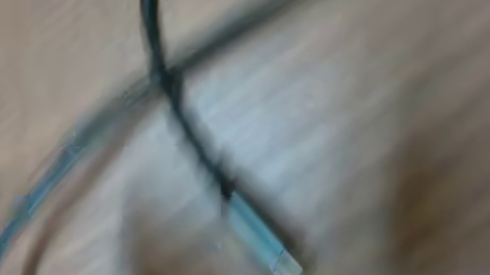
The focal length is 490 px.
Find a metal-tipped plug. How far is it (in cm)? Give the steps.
Position in the image: (266, 239)
Edges: (252, 252), (280, 227)
Apparent span = √((280 - 252)² + (252 - 227)²) = 38 px
Actual span ≈ 1.1 cm
Distance from the camera = focal length · actual span / apparent span = 490 · 1.1 / 38 = 14.2 cm
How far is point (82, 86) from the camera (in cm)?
15.9
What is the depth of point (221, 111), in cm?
14.7
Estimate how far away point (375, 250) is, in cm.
13.5
